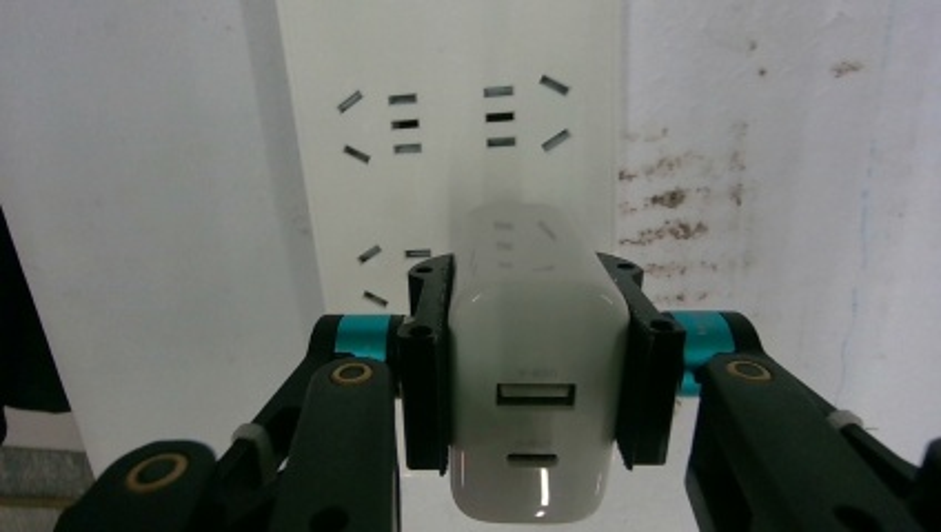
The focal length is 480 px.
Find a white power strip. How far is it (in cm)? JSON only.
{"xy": [456, 94], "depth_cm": 12.5}
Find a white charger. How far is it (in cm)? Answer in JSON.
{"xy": [538, 320], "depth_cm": 7.7}
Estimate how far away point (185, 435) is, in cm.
20.0
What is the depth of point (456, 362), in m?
0.081
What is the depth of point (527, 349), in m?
0.079
